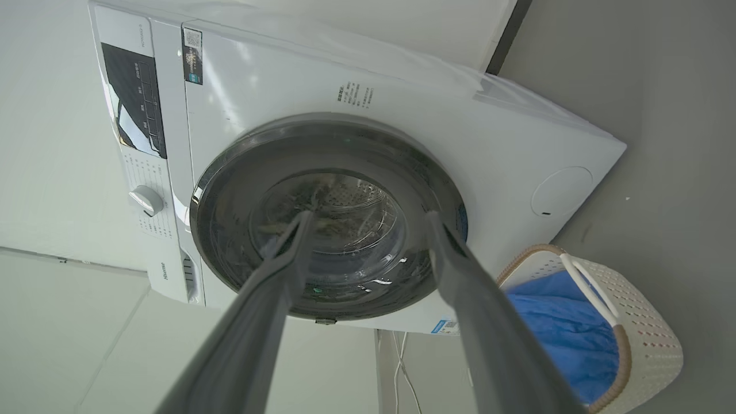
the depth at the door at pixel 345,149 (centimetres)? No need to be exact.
About 40 cm.

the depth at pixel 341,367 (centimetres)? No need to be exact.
About 136 cm.

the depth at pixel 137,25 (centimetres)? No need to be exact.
About 34 cm.

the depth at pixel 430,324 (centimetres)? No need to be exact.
About 75 cm.

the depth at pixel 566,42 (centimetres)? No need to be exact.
About 68 cm.

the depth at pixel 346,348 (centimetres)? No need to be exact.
About 143 cm.

